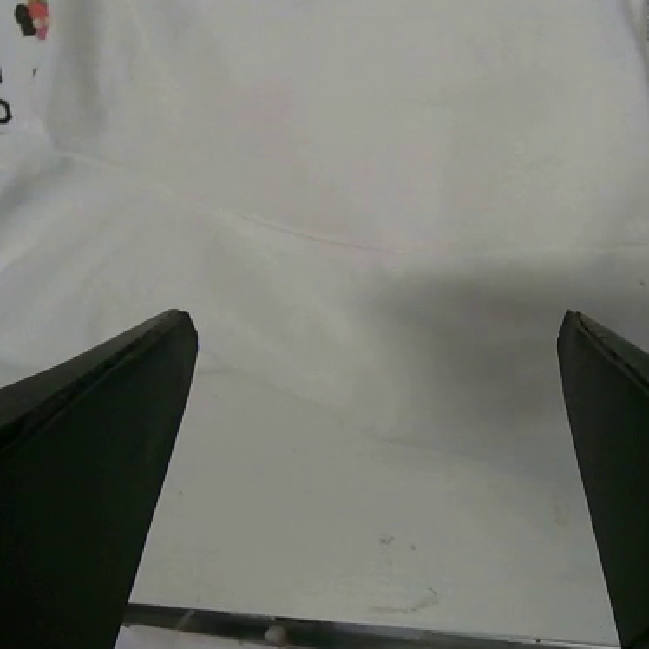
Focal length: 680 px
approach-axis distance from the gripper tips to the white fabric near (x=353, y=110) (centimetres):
9.9
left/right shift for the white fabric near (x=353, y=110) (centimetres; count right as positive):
-1.2
